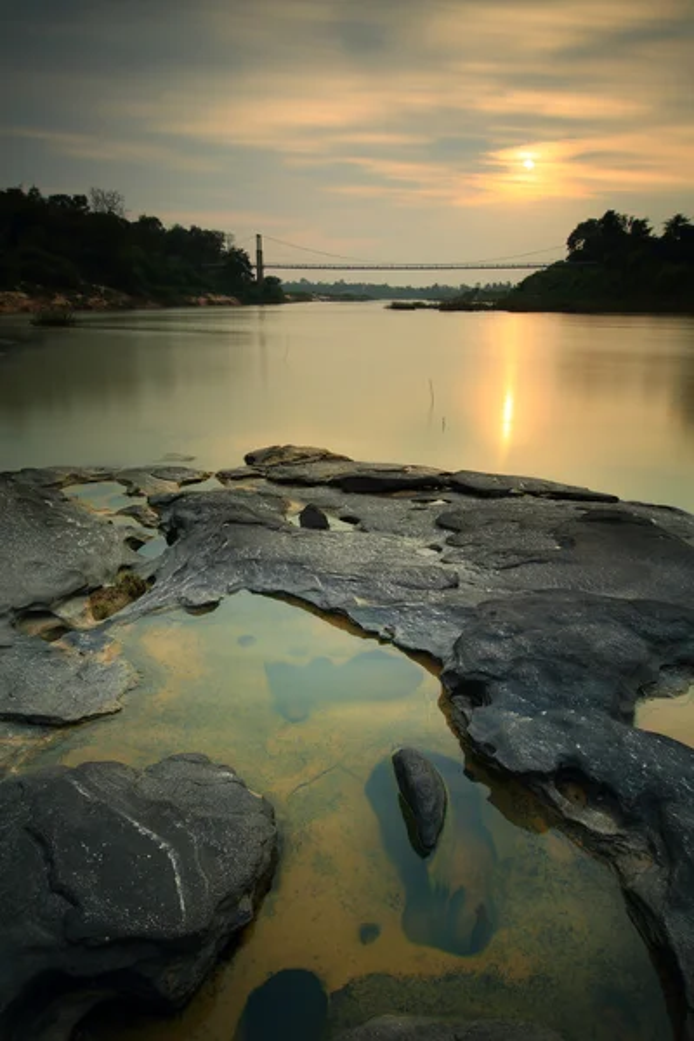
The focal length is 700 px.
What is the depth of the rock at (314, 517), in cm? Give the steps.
Endpoints: (298, 519), (328, 519)
Real span ≈ 19.7 cm
Apparent span = 328 − 298 = 30 px
Depth = focal length × real span ÷ apparent span = 700 × 19.7 ÷ 30 = 459.7 cm
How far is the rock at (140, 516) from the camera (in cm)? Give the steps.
Endpoints: (117, 509), (158, 527)
Real span ≈ 32.1 cm
Apparent span = √((158 − 117)² + (527 − 509)²) = 45 px
Depth = focal length × real span ÷ apparent span = 700 × 32.1 ÷ 45 = 499.3 cm
